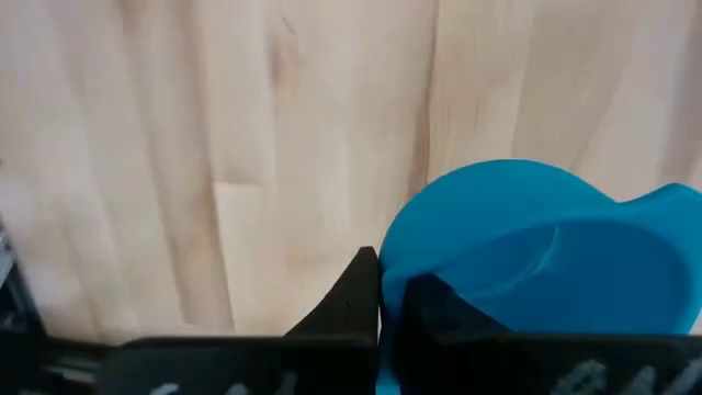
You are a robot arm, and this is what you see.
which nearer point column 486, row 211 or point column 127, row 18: point column 486, row 211
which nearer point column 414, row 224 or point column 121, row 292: point column 414, row 224
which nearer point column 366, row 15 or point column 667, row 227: point column 667, row 227
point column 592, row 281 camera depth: 112 mm
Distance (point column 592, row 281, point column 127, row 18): 265 mm
